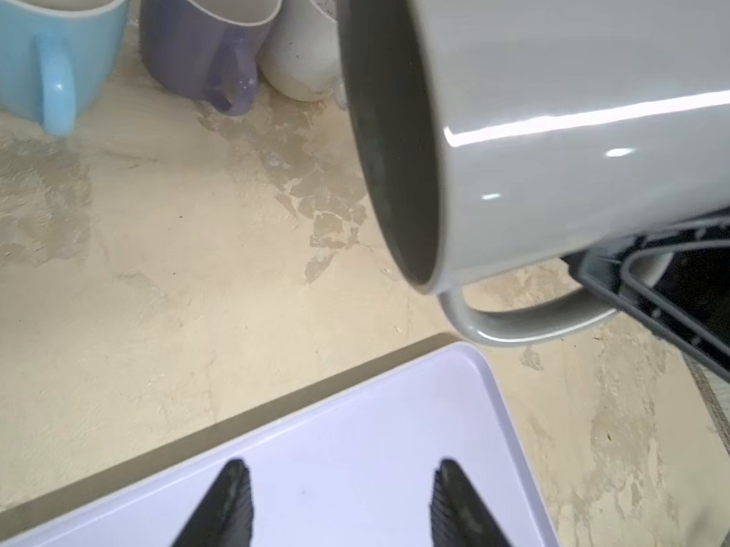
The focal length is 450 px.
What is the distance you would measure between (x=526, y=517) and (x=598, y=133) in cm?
39.1

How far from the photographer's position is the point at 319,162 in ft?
1.283

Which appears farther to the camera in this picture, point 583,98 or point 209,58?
point 209,58

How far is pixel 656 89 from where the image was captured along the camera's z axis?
0.253 ft

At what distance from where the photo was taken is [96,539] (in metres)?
0.233

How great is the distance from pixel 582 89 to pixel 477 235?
29 mm

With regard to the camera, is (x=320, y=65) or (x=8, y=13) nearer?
(x=8, y=13)

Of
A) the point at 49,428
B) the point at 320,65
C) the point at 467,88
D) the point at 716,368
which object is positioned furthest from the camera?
the point at 320,65

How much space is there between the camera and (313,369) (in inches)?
12.98

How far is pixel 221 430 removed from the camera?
0.283 meters

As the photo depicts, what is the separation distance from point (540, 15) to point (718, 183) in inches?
2.11

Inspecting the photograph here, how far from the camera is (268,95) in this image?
382 mm

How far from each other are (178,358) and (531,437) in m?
0.318

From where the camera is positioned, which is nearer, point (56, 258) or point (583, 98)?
point (583, 98)

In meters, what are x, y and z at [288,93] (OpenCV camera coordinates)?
(-0.068, -0.148, 0.380)

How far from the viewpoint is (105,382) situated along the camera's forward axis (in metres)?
0.256

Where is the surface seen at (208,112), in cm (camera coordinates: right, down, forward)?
(-12.4, -12.0, 34.4)

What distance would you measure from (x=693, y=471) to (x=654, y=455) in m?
0.078

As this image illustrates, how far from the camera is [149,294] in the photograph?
11.09 inches

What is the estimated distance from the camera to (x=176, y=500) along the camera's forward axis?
0.257m

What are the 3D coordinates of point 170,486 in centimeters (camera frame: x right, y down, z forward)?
(-10.7, 10.8, 25.6)

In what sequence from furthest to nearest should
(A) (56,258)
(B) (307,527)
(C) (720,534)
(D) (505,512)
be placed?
(C) (720,534) > (D) (505,512) > (B) (307,527) > (A) (56,258)

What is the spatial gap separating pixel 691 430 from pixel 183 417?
24.10 inches
